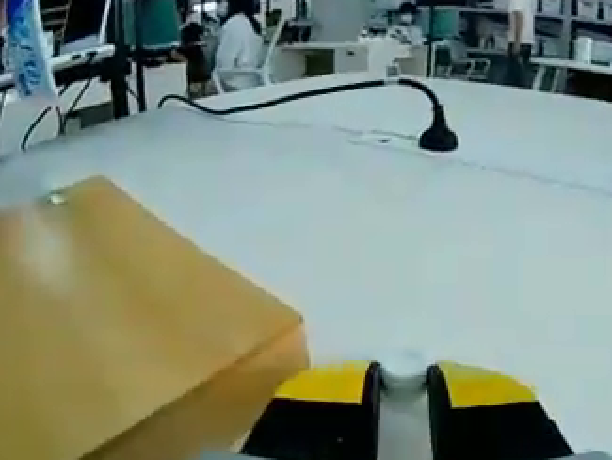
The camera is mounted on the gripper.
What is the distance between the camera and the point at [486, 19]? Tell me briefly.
The distance between the lens and the point at [486, 19] is 415.2cm.
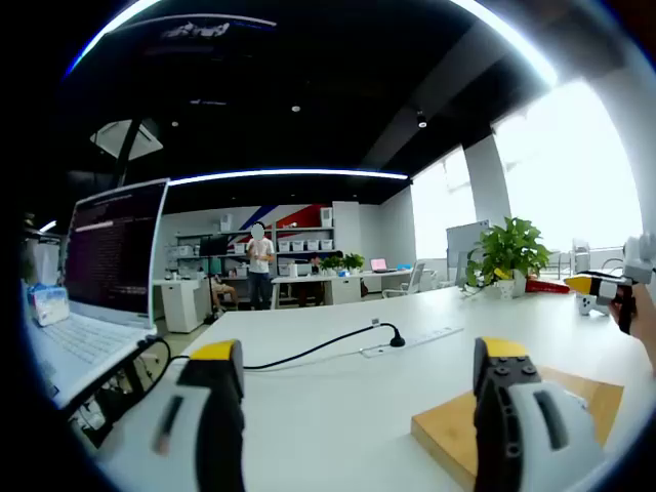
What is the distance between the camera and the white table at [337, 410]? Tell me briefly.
The distance between the lens and the white table at [337, 410] is 24.4cm.
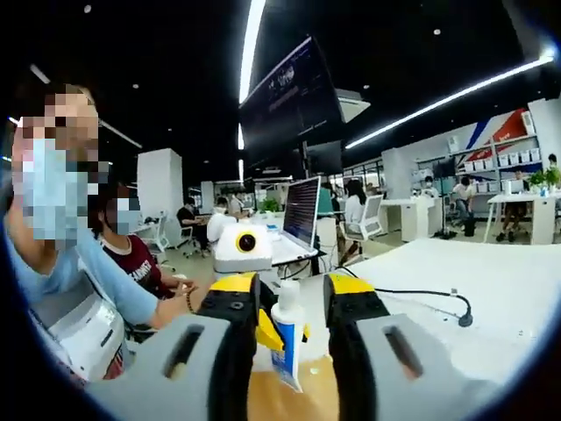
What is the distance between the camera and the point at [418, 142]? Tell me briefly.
The distance between the lens and the point at [418, 142] is 441.9cm.
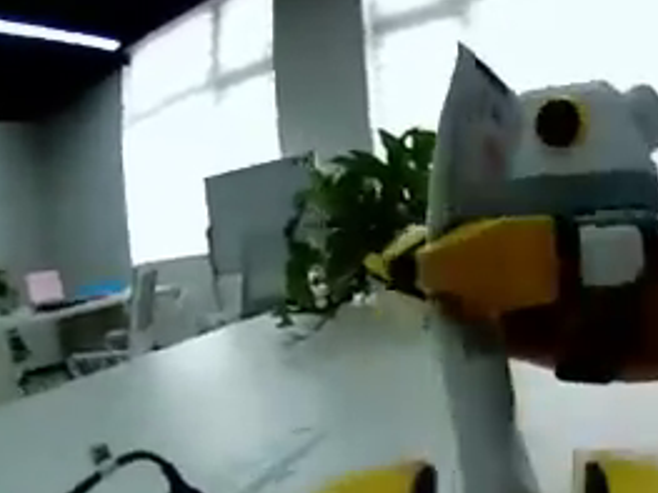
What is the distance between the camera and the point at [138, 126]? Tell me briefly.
The distance between the lens and the point at [138, 126] is 402.2cm.
